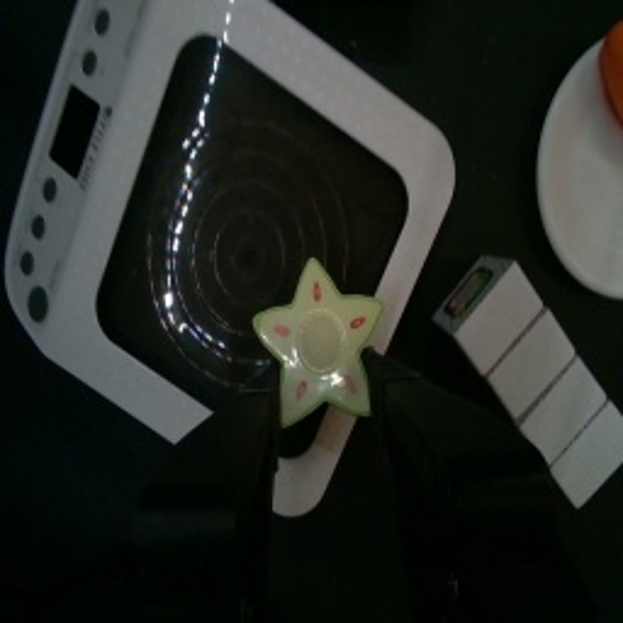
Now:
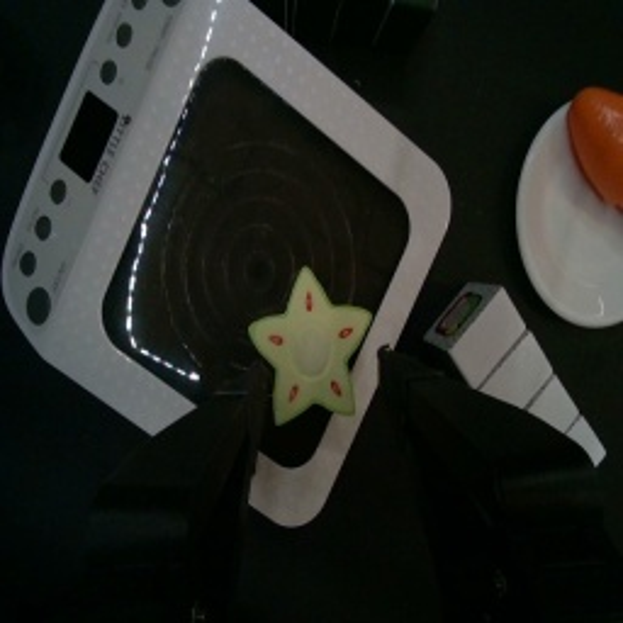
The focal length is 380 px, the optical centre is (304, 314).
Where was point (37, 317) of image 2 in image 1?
[37, 315]
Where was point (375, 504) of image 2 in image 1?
[379, 495]
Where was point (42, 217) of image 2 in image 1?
[37, 217]
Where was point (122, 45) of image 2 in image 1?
[101, 32]
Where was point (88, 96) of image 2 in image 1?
[72, 90]
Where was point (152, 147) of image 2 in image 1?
[133, 138]
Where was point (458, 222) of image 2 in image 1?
[466, 191]
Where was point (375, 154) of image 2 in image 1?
[369, 123]
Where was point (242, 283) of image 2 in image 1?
[231, 272]
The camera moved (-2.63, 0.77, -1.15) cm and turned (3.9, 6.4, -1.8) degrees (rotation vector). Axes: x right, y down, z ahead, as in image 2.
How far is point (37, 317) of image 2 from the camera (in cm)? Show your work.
In image 1: (37, 315)
Lens distortion: small
With the camera's turn undone = (37, 315) rotated by (-3.9, -6.4, 1.8) degrees = (-33, 332)
Parallax in x = -33 - 37 = -70 px
Pixels from centre = -33 - 304 = -337 px
Depth = (focal length * move right - pixels from centre * move ahead) / parallax = (380 * (-2.63) - (-337) * (-1.15)) / (-70) = (-999.4 - 387.55) / (-70) = -1386.95 / (-70) = 19.8 cm
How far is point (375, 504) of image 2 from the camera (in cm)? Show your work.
In image 1: (379, 495)
Lens distortion: small, but non-square pixels can throw off triangulation
Depth: about 22.3 cm
